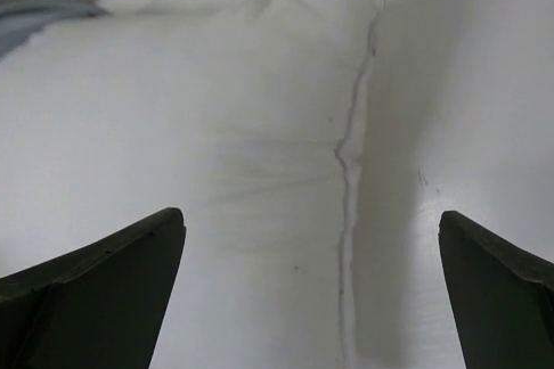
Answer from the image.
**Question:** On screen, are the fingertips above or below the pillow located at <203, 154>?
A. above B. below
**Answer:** B

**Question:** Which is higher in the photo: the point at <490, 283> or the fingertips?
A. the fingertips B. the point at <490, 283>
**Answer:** A

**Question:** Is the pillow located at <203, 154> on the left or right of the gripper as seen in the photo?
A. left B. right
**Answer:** A

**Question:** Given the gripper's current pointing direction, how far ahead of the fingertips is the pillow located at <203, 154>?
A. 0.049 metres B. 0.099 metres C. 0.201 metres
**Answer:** B

